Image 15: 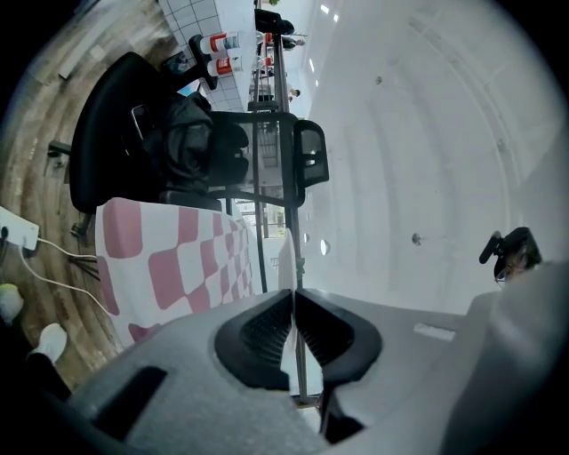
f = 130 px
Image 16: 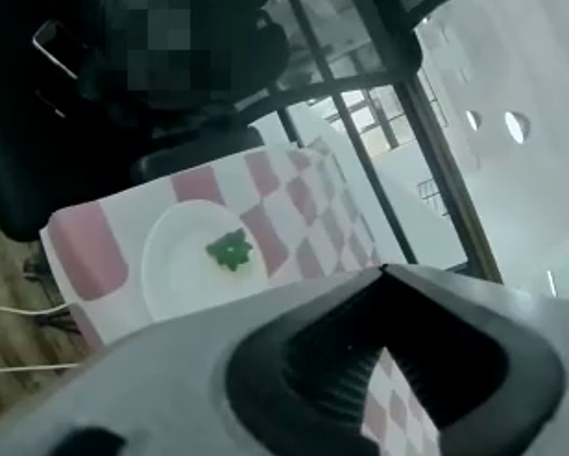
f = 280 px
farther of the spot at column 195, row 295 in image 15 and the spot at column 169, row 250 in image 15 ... the spot at column 195, row 295 in image 15
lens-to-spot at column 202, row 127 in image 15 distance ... 35.9 centimetres
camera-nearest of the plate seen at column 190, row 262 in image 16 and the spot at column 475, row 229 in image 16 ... the plate seen at column 190, row 262 in image 16
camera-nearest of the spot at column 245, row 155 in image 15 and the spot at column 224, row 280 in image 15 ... the spot at column 224, row 280 in image 15
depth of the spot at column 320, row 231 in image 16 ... 55.1 centimetres
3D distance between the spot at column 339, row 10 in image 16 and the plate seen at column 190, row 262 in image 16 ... 61.1 centimetres
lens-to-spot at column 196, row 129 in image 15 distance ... 34.6 centimetres
